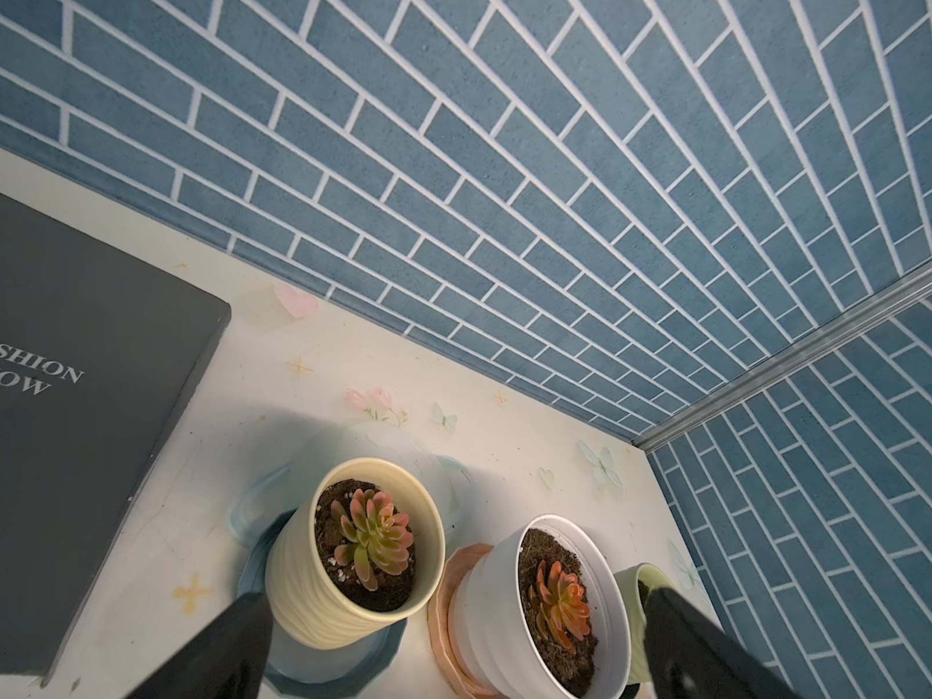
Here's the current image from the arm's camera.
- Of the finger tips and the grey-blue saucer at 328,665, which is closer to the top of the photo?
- the finger tips
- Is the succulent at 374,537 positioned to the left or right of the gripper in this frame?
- left
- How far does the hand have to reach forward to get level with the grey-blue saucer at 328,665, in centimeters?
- 10.4 centimeters
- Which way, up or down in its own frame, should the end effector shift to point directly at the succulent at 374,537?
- down
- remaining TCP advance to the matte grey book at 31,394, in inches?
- 6.0 inches
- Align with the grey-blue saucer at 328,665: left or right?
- left
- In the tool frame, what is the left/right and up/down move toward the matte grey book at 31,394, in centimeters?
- left: 27.2 centimeters, then down: 3.6 centimeters
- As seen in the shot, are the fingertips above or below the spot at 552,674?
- above
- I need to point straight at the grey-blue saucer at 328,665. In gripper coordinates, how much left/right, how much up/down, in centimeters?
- left: 9.7 centimeters, then down: 22.6 centimeters
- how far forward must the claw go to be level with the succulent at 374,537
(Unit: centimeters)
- 12.8 centimeters
